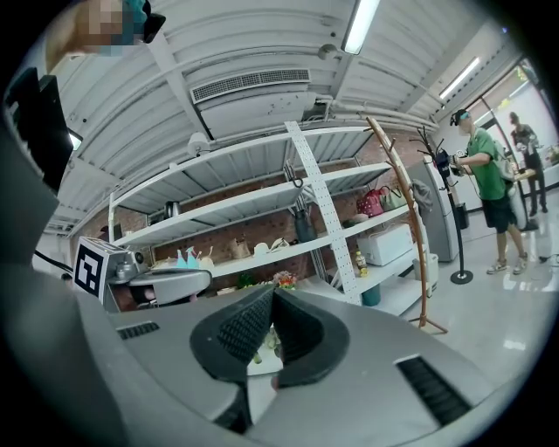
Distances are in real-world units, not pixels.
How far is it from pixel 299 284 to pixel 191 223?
1132mm

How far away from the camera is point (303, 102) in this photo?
1234mm

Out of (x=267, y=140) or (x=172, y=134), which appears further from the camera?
(x=172, y=134)

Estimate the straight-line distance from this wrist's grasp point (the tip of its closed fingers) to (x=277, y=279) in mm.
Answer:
1084

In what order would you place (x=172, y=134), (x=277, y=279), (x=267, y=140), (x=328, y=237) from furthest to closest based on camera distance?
(x=172, y=134), (x=277, y=279), (x=267, y=140), (x=328, y=237)

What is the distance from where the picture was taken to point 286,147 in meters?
1.07

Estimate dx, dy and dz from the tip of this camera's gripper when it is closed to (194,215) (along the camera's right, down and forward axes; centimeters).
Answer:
(-55.0, -11.0, 69.3)

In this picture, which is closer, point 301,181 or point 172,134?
point 301,181

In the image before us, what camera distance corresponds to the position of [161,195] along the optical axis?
3.592 ft

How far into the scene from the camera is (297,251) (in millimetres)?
796

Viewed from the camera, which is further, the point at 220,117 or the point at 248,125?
the point at 248,125

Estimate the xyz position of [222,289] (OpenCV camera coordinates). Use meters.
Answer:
(-0.581, 0.694, 1.250)

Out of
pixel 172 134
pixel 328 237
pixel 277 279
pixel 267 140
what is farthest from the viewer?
pixel 172 134

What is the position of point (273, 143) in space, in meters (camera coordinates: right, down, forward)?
(-0.029, -0.659, 0.986)

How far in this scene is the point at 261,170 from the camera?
138.0cm

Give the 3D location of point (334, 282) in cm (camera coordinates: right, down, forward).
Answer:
(47.9, 48.9, 99.5)

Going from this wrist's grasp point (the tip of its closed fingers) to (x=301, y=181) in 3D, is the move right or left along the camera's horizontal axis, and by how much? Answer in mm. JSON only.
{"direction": "right", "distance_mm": 168}

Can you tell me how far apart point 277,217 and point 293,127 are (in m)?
0.91

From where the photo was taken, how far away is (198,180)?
1146 mm

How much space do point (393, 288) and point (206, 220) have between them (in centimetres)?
204.8

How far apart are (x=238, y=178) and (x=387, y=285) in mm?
2120

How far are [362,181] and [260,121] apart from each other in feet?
4.66

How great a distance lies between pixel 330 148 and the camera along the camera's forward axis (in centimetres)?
125.6

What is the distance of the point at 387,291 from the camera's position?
1096 millimetres

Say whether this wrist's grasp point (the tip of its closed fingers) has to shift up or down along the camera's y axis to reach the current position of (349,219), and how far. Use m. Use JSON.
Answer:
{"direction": "up", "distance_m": 0.084}

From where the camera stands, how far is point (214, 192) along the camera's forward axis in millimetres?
1437

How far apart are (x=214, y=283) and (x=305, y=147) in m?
1.64
